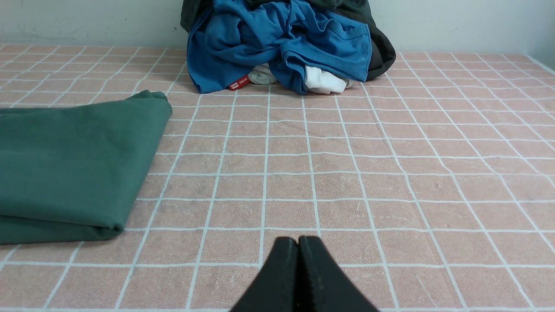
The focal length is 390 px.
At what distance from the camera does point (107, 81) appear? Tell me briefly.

60.0 cm or so.

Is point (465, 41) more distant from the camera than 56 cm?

yes

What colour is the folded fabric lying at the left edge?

It is dark green.

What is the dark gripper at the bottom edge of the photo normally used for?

Grasping and picking things up

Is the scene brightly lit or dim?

Brightly lit

